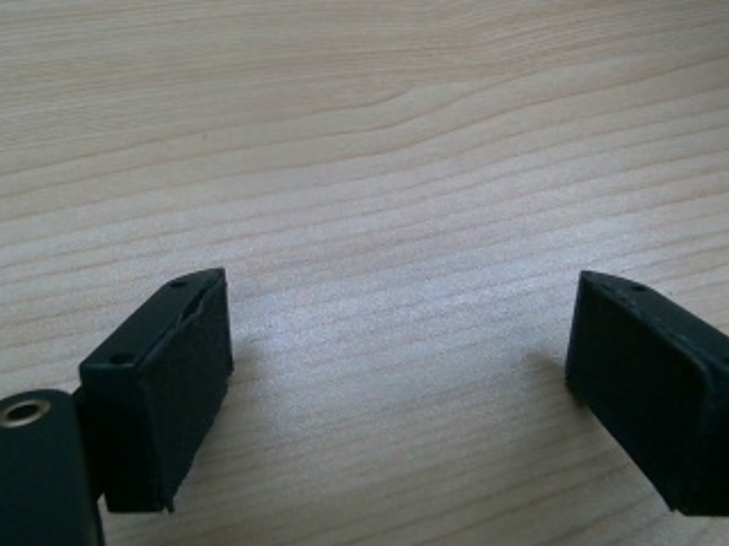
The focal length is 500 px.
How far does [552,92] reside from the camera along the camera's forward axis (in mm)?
151

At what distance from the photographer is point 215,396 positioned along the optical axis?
0.272 feet

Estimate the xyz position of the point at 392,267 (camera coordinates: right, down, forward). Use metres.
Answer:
(0.007, -0.001, 0.120)

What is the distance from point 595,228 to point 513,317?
3.5cm

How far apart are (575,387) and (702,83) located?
11.4cm

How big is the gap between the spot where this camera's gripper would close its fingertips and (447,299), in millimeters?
13

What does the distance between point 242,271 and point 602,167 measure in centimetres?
10.1

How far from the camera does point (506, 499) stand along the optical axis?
96mm

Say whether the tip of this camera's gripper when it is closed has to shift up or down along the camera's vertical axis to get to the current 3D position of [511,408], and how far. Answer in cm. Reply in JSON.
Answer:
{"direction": "down", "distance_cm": 2.1}

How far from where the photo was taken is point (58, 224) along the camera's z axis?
0.124m

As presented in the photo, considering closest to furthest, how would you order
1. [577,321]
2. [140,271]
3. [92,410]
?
[92,410]
[577,321]
[140,271]

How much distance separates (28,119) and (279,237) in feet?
0.283

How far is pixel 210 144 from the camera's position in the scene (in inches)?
5.42

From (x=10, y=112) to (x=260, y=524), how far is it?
0.136 meters

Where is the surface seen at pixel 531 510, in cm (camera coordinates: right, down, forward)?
(3.2, 4.6, 9.5)

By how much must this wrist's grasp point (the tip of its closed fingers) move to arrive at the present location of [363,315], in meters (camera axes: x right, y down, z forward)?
(-0.007, 0.002, 0.001)

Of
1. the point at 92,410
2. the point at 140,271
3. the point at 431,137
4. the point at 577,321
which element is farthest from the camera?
the point at 431,137

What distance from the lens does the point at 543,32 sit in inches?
6.46

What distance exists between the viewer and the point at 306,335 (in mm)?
112

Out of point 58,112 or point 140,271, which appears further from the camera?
point 58,112

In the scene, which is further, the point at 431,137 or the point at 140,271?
the point at 431,137

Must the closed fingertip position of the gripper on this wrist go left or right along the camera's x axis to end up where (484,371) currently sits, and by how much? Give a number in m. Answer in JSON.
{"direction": "right", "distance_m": 0.019}

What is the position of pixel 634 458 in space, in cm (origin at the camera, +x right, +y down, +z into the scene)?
(4.2, 2.9, 7.7)

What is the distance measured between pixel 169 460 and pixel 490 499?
0.062m

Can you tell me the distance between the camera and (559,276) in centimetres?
12.0

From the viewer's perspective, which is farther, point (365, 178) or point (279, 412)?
point (365, 178)

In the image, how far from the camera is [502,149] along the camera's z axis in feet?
0.458
